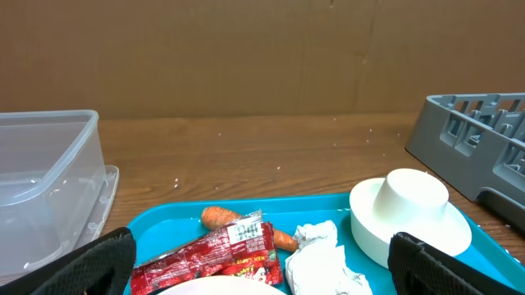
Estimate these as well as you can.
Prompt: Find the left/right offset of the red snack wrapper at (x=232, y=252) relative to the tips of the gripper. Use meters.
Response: It comes to 0.030 meters to the left.

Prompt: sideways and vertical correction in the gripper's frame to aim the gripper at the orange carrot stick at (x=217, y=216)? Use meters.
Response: Move the gripper 0.051 meters to the left and 0.131 meters down.

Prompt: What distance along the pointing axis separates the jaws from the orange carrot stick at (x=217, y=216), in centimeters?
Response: 16.7 centimeters ahead.

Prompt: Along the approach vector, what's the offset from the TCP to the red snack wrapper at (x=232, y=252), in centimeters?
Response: It's 12.1 centimeters.

